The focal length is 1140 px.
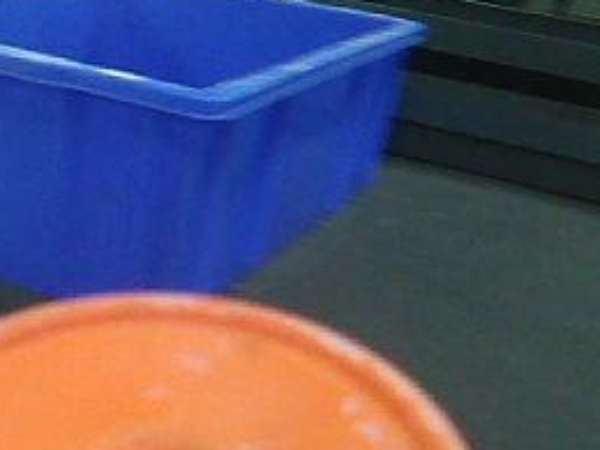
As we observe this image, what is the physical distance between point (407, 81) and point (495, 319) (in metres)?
0.437

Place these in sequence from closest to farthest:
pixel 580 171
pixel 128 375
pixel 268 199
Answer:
pixel 128 375
pixel 268 199
pixel 580 171

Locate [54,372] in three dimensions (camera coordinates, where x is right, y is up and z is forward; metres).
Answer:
(-0.020, -0.012, 0.090)

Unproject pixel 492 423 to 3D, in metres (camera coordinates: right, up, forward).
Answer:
(0.120, -0.125, 0.746)

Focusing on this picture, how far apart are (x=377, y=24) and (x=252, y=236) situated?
0.984ft

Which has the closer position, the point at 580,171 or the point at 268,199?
the point at 268,199

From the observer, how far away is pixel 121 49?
1.226 meters

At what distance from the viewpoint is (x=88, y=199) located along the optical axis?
754 millimetres

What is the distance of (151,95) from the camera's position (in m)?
0.708

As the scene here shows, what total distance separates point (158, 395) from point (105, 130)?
2.162 ft

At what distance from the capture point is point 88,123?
2.414ft

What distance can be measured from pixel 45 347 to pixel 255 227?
805 millimetres

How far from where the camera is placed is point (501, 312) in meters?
0.922

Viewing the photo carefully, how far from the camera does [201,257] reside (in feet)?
2.663

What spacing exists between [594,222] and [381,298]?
0.357m

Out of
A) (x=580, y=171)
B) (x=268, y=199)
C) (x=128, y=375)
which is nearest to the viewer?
(x=128, y=375)

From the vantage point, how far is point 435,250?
1.036m

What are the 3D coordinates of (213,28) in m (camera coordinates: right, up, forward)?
(-0.089, 0.203, 1.180)

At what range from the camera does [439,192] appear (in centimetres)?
120.2

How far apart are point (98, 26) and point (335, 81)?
1.190ft

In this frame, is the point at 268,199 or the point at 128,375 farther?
the point at 268,199

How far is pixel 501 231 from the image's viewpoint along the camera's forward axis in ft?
3.645
